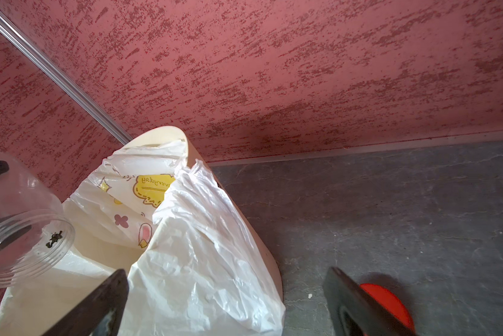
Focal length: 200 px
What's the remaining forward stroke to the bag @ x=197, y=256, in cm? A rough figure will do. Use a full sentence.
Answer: The forward offset of the bag @ x=197, y=256 from the gripper's fingertips along the gripper's pointing direction is 4 centimeters.
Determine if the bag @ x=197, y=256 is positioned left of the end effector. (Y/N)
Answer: Y
